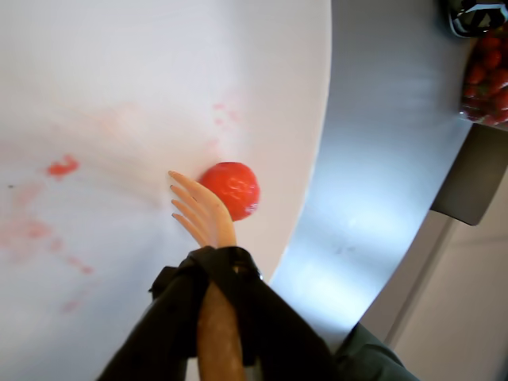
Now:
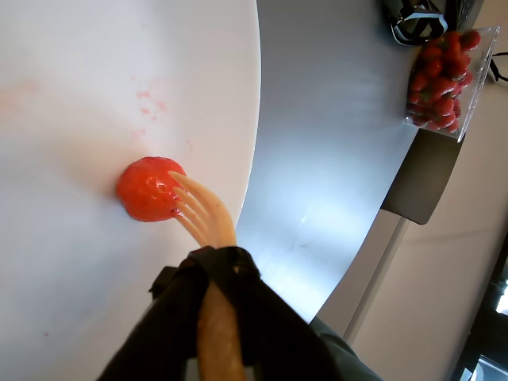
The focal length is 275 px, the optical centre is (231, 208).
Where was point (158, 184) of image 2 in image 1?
moved
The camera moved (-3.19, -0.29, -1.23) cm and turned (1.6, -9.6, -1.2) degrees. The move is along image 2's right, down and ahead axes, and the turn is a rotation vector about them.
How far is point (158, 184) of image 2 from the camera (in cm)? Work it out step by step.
Same point in image 1: it moved, so can't triangulate
Depth by eye: about 15.3 cm
